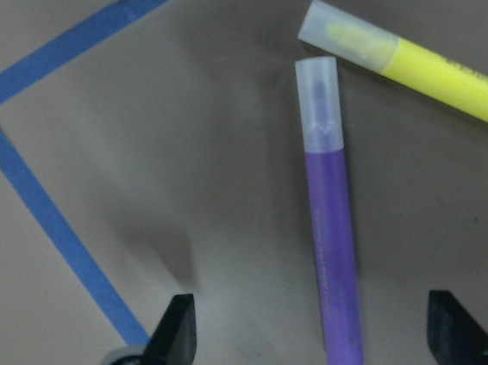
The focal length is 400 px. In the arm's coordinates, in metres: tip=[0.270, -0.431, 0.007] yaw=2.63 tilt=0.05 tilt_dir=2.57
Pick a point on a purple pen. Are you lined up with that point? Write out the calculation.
Purple pen: at (332, 236)
Going straight down, the gripper lands at: (306, 290)
Offset right in the picture ≈ 0.010 m
Offset up in the picture ≈ 0.026 m
Picture right, in the arm's axes = (cos(yaw), sin(yaw)) = (cos(2.63), sin(2.63)) = (-0.872, 0.490)
Picture up, in the arm's axes = (-sin(yaw), cos(yaw)) = (-0.490, -0.872)
Move = offset right × picture right + offset up × picture up = 0.010 × (-0.872, 0.490) + 0.026 × (-0.490, -0.872) = (-0.021, -0.018) m
Target = tip + move = (0.270, -0.431) + (-0.021, -0.018) = (0.249, -0.449) m
Distance to move = √((-0.021)² + (-0.018)²) = 0.028 m
Lined up (within 0.02 m)? 0.028 ≥ 0.02, so no
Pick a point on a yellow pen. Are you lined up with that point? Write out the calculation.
Yellow pen: at (449, 80)
Going straight down, the gripper lands at: (306, 290)
Offset right in the picture ≈ 0.054 m
Offset up in the picture ≈ 0.088 m
Picture right, in the arm's axes = (cos(yaw), sin(yaw)) = (cos(2.63), sin(2.63)) = (-0.872, 0.490)
Picture up, in the arm's axes = (-sin(yaw), cos(yaw)) = (-0.490, -0.872)
Move = offset right × picture right + offset up × picture up = 0.054 × (-0.872, 0.490) + 0.088 × (-0.490, -0.872) = (-0.090, -0.050) m
Target = tip + move = (0.270, -0.431) + (-0.090, -0.050) = (0.180, -0.481) m
Distance to move = √((-0.090)² + (-0.050)²) = 0.103 m
Lined up (within 0.02 m)? 0.103 ≥ 0.02, so no
